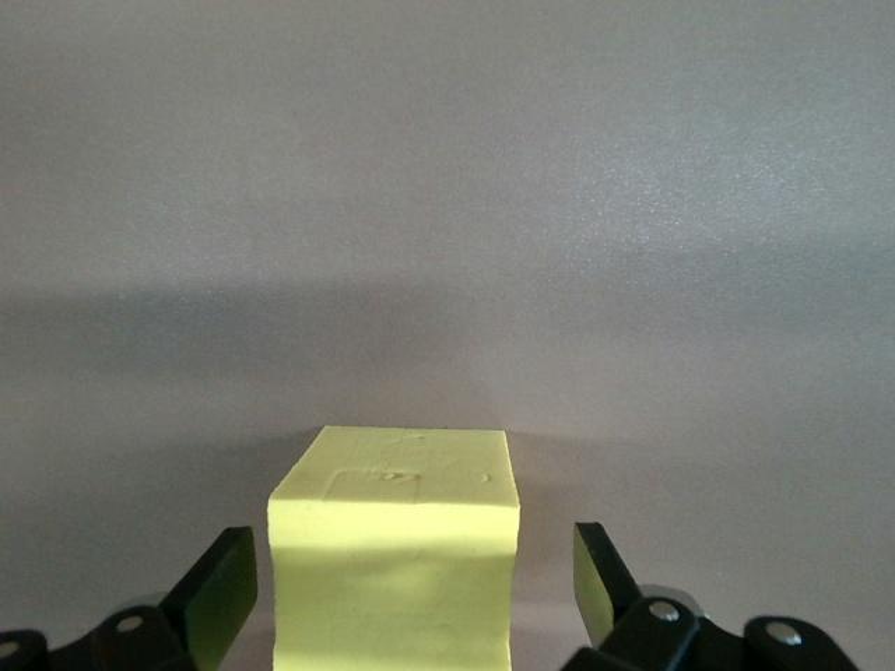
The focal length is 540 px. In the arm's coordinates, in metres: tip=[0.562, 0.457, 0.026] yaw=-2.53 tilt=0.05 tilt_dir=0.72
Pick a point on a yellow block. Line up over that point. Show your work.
Yellow block: pixel (393, 523)
Where the gripper would land: (415, 534)
Error right in the picture ≈ -0.001 m
Error up in the picture ≈ 0.021 m
Picture right, in the arm's axes = (cos(yaw), sin(yaw)) = (cos(-2.53), sin(-2.53)) = (-0.819, -0.574)
Picture up, in the arm's axes = (-sin(yaw), cos(yaw)) = (0.574, -0.819)
Move = error right * picture right + error up * picture up = -0.001 * (-0.819, -0.574) + 0.021 * (0.574, -0.819) = (0.013, -0.017) m
New position = tip + move = (0.562, 0.457) + (0.013, -0.017) = (0.575, 0.440) m
Distance to move = sqrt(0.013^2 + (-0.017)^2) = 0.021 m
Lined up before the move (within 0.02 m)? 0.021 >= 0.02, so no
